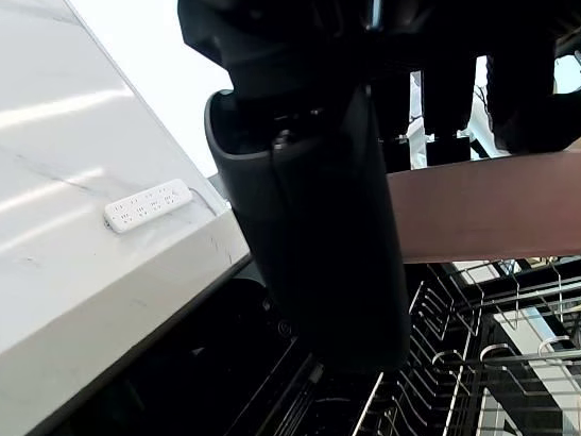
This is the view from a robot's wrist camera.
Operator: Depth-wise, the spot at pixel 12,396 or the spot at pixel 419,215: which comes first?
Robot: The spot at pixel 419,215.
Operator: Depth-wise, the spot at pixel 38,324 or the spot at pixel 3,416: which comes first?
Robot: The spot at pixel 3,416.
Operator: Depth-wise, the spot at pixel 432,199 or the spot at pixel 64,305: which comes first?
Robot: The spot at pixel 432,199.
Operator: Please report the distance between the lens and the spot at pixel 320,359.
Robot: About 77 mm.
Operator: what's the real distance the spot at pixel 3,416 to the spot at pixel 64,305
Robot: About 60 mm.
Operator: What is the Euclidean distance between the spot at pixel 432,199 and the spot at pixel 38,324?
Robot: About 216 mm.
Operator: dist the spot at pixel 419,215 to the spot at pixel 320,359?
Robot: About 47 mm.
